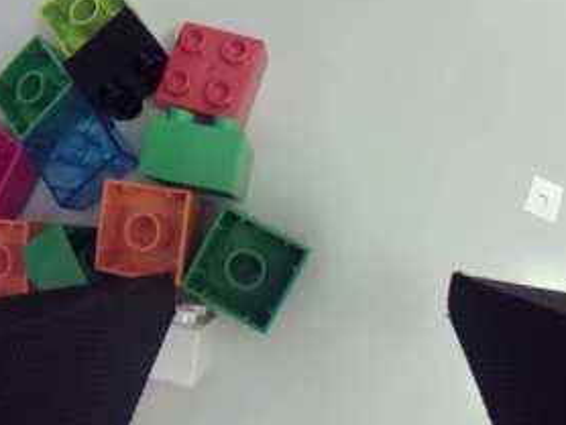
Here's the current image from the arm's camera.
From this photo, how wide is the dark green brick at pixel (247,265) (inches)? Measured across, the dark green brick at pixel (247,265) comes to 1.3 in.
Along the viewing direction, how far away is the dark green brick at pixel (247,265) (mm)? The distance from the camera to the dark green brick at pixel (247,265) is 149 mm.
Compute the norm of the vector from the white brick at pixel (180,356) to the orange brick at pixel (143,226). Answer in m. Between the white brick at pixel (180,356) and the orange brick at pixel (143,226), the distance is 0.046 m.
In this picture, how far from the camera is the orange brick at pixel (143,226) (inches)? The range from the camera to the orange brick at pixel (143,226) is 5.9 in.
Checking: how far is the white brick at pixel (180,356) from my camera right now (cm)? The distance between the lens and the white brick at pixel (180,356) is 13.0 cm.
